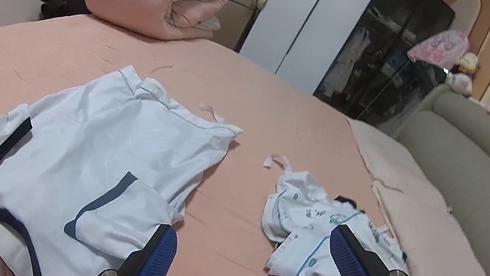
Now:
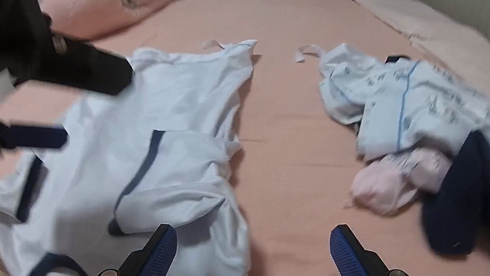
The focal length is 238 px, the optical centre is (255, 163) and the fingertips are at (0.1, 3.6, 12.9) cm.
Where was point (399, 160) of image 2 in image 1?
out of view
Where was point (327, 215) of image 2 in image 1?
out of view
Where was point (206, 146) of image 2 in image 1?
[159, 209]
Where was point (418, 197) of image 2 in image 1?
out of view
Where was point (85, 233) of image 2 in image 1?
[45, 217]
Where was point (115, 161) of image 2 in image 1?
[88, 172]
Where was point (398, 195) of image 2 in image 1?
out of view
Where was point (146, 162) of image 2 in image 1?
[111, 192]
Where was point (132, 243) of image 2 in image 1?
[79, 247]
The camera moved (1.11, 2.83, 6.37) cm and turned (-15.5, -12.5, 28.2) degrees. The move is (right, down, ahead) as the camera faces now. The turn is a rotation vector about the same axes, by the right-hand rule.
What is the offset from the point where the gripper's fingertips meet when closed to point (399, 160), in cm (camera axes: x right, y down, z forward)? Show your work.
Match in image 1: out of view, so can't triangulate
Depth by eye ≈ 17.7 cm
Right of the camera ≈ 12.4 cm
Down from the camera ≈ -0.3 cm
Offset = (right, down, depth) - fingertips = (12.4, -0.3, 17.7) - (0.1, 3.6, 12.9) = (12.3, -3.9, 4.8) cm
Between the fingers? no
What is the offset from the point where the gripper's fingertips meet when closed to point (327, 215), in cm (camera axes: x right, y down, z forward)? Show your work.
Match in image 1: out of view, so can't triangulate
Depth by eye ≈ 18.7 cm
Right of the camera ≈ 6.0 cm
Down from the camera ≈ 4.3 cm
Offset = (right, down, depth) - fingertips = (6.0, 4.3, 18.7) - (0.1, 3.6, 12.9) = (5.9, 0.7, 5.8) cm
Between the fingers? no
